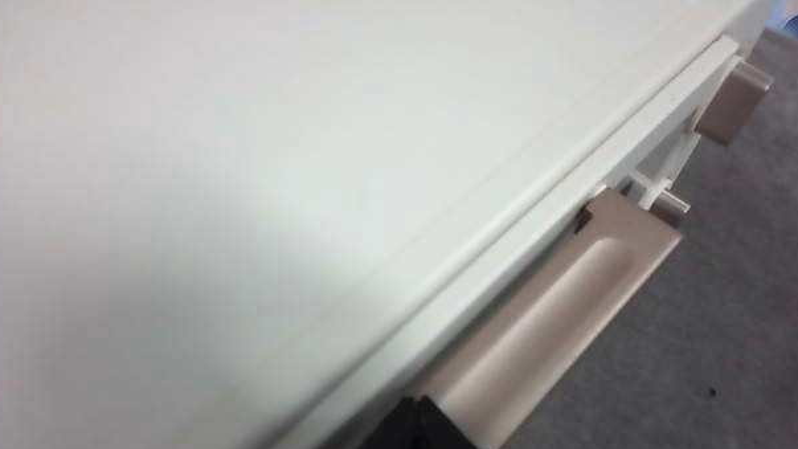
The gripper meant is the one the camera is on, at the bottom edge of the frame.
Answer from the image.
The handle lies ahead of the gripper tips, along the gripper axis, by 31 mm.
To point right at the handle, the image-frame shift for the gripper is up.
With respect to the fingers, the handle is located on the right.
